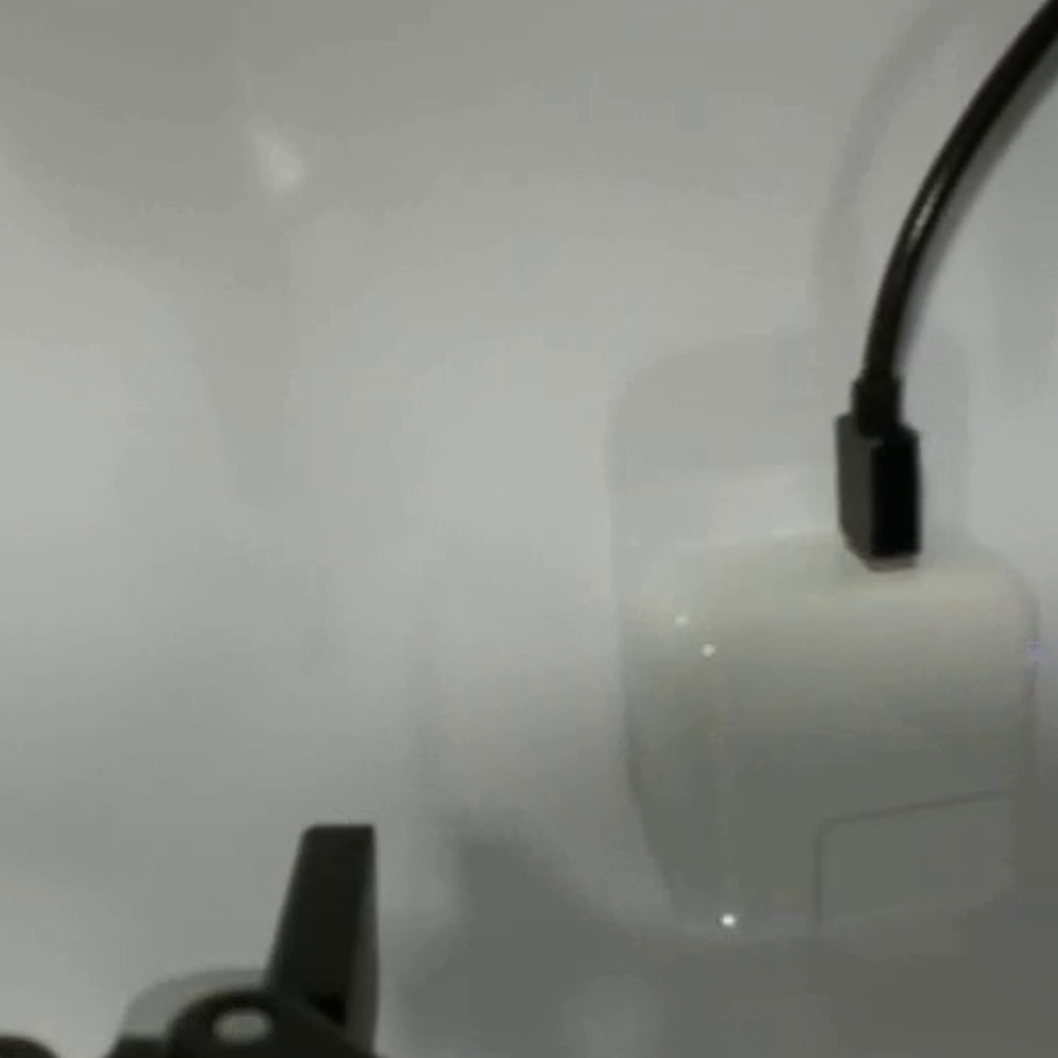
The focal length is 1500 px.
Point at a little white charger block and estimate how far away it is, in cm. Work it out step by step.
Location: (824, 675)
Edges: (821, 532), (851, 921)
Apparent size = √((851 - 821)² + (921 - 532)²) = 390 px
Physical size ≈ 4.9 cm
Depth = focal length · physical size / apparent size = 1500 · 4.9 / 390 = 18.8 cm
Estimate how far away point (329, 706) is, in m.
0.198
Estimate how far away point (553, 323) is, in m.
0.181
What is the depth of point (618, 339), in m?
0.183
